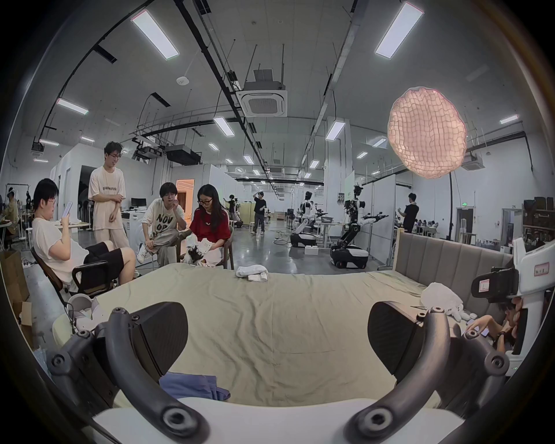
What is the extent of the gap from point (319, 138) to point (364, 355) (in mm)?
7656

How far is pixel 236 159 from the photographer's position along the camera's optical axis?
7.713 m

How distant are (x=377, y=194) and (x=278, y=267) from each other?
8.633 feet

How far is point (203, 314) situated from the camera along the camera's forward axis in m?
0.608

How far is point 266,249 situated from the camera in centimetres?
424.5

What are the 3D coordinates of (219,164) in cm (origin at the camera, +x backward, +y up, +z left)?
(-760.2, 292.4, 291.7)

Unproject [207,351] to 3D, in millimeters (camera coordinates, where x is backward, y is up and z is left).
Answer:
(-400, -425, 233)

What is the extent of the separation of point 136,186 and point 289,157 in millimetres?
7476

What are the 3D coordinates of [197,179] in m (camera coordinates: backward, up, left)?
(-6.791, 1.962, 3.677)

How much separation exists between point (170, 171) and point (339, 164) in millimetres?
7663

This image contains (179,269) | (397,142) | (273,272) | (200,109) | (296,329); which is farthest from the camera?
(200,109)

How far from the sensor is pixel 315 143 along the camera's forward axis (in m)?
6.868

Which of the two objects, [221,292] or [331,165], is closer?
[221,292]

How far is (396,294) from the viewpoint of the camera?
794 mm

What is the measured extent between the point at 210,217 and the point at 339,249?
226.7cm

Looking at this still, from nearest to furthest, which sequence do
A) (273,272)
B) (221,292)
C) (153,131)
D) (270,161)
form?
(221,292) → (273,272) → (153,131) → (270,161)

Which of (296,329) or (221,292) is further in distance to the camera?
(221,292)

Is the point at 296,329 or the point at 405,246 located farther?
the point at 405,246

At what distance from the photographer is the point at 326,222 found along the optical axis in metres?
4.407

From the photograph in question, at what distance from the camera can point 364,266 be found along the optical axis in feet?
8.883

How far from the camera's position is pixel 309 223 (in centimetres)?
487.5

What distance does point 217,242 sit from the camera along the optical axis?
1.524 metres

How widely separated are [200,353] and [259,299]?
0.449 meters
